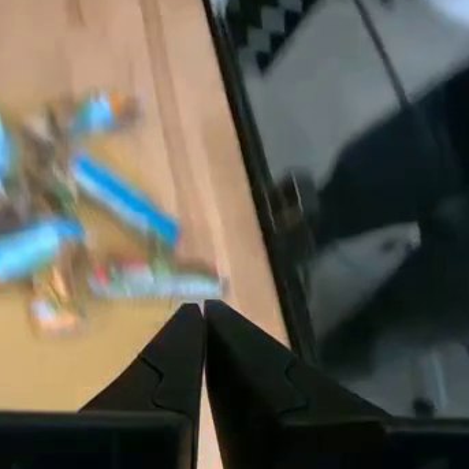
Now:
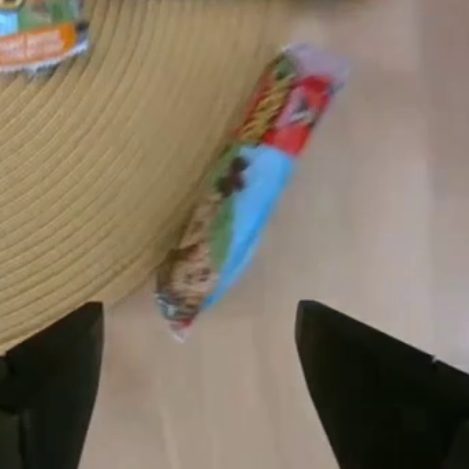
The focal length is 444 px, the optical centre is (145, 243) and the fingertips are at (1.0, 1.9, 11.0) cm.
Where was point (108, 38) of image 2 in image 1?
[96, 317]
